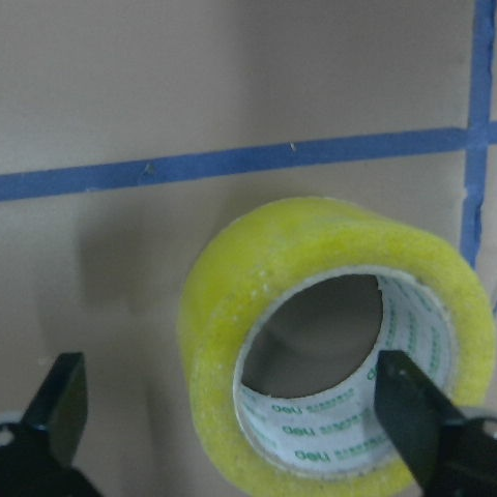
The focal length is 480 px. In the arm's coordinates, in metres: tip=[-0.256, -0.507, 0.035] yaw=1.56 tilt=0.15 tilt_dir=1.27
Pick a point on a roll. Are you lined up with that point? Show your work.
Roll: pixel (318, 442)
Spot straight below the gripper: (229, 364)
Offset right in the image ≈ 0.038 m
Offset up in the image ≈ -0.046 m
Image right, in the arm's axes = (cos(yaw), sin(yaw)) = (cos(1.56), sin(1.56)) = (0.011, 1.000)
Image up, in the arm's axes = (-sin(yaw), cos(yaw)) = (-1.000, 0.011)
Move = offset right · image right + offset up · image up = 0.038 · (0.011, 1.000) + (-0.046) · (-1.000, 0.011) = (0.046, 0.037) m
Goal = tip + move = (-0.256, -0.507) + (0.046, 0.037) = (-0.210, -0.470) m
Length of the move = √(0.046² + 0.037²) = 0.059 m
Lined up (within 0.02 m)? 0.059 ≥ 0.02, so no
